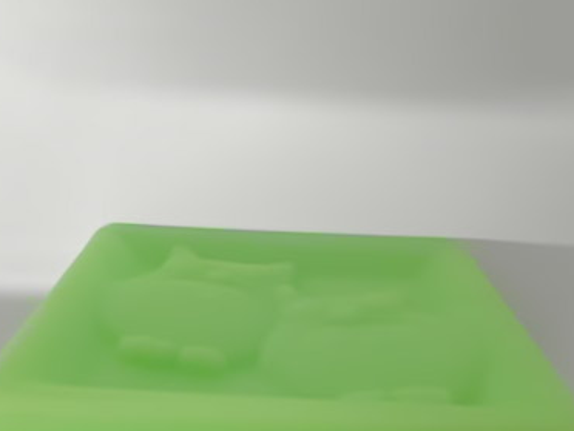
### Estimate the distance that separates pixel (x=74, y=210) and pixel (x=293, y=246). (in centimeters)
3.1 cm

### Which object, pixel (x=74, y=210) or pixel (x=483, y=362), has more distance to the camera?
Pixel (x=74, y=210)

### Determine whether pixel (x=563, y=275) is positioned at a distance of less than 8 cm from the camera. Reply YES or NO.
NO

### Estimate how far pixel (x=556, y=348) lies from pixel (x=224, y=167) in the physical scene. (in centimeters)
5.5 cm

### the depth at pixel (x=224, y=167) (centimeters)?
10.7 cm

